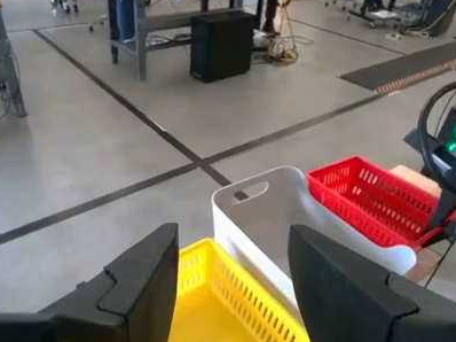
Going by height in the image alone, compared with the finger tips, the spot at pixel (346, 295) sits lower.
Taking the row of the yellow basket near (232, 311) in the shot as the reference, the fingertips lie above it.
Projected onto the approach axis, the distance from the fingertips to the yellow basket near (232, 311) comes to 0.227 meters.
